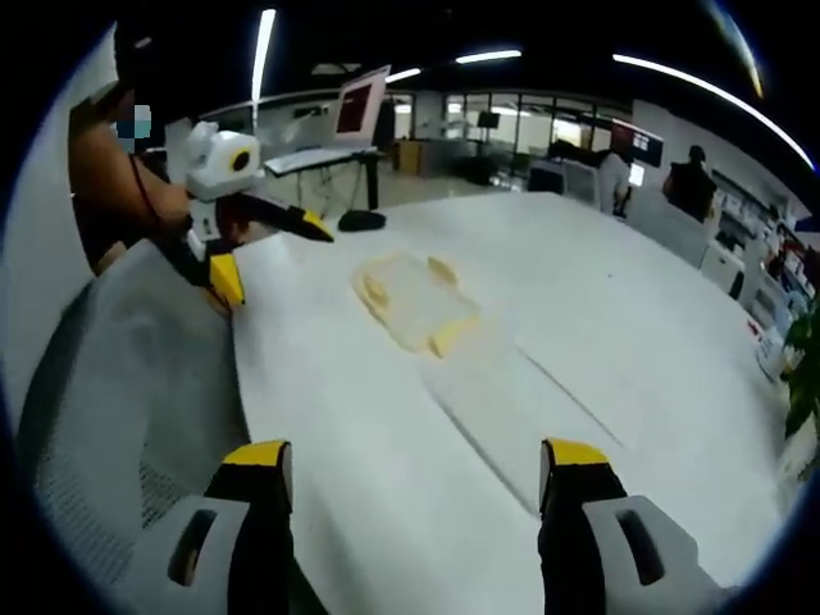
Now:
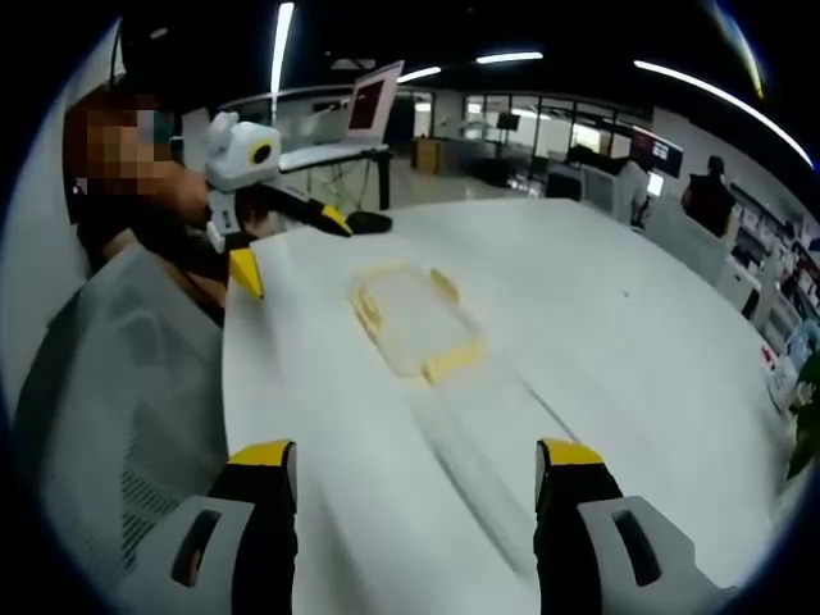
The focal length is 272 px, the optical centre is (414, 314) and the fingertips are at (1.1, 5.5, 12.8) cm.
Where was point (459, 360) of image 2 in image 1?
[463, 334]
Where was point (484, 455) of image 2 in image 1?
[493, 415]
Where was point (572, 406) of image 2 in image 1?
[569, 372]
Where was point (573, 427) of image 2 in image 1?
[573, 389]
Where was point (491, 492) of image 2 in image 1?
[501, 448]
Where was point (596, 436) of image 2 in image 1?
[596, 397]
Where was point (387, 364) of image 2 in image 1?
[394, 340]
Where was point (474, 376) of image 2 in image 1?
[477, 347]
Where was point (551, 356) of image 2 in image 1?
[546, 330]
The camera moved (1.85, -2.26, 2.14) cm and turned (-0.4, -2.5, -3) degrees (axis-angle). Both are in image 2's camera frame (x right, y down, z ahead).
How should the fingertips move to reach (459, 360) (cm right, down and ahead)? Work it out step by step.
Match in image 1: (463, 334)
Lens distortion: small
Without the rotation = (463, 334) rotated by (0.4, 2.5, 3) degrees = (474, 335)
Parallax in y = 335 - 360 = -25 px
Pixels from centre = 335 - 314 = 21 px
Depth = (focal length * move down - pixels from centre * move ahead) / parallax = (272 * (-2.26) - 21 * 2.14) / (-25) = (-614.72 - 44.94) / (-25) = -659.66 / (-25) = 26.4 cm
Right of the camera ≈ 4.5 cm
Down from the camera ≈ 4.6 cm
Offset = (right, down, depth) - fingertips = (4.5, 4.6, 26.4) - (1.1, 5.5, 12.8) = (3.4, -0.9, 13.6) cm
Between the fingers? no
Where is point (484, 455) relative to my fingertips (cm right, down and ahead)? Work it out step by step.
Match in image 1: (493, 415)
Lens distortion: too large to triangulate
Depth ≈ 18.5 cm
Right of the camera ≈ 5.4 cm
Down from the camera ≈ 10.9 cm
Offset = (right, down, depth) - fingertips = (5.4, 10.9, 18.5) - (1.1, 5.5, 12.8) = (4.3, 5.4, 5.7) cm
Between the fingers? no
